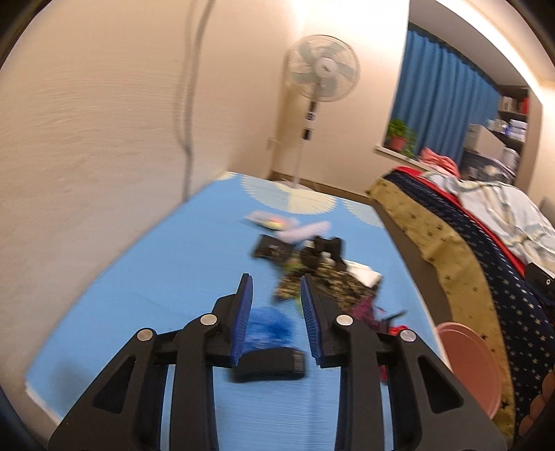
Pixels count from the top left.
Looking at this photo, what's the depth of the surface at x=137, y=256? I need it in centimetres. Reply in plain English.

From where the picture was taken, the surface at x=137, y=256 is about 24.9 cm away.

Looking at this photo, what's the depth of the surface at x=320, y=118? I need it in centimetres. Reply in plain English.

From where the picture was taken, the surface at x=320, y=118 is about 135.4 cm away.

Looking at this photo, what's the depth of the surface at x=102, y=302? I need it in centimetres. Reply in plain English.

From where the picture was taken, the surface at x=102, y=302 is about 17.0 cm away.

